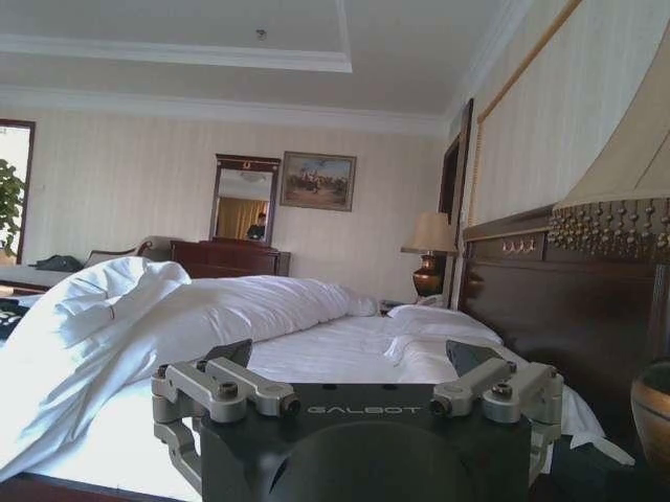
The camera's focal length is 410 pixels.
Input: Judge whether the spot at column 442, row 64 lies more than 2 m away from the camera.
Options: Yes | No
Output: Yes
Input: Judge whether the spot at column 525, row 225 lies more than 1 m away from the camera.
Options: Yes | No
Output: Yes
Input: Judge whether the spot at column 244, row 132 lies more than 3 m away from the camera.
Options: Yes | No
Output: Yes
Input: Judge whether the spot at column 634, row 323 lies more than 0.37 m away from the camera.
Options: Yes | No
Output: Yes
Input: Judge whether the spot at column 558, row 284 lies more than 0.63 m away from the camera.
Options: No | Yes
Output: Yes
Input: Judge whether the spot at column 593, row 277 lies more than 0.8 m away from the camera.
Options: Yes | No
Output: Yes
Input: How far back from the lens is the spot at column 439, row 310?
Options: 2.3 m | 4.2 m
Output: 2.3 m
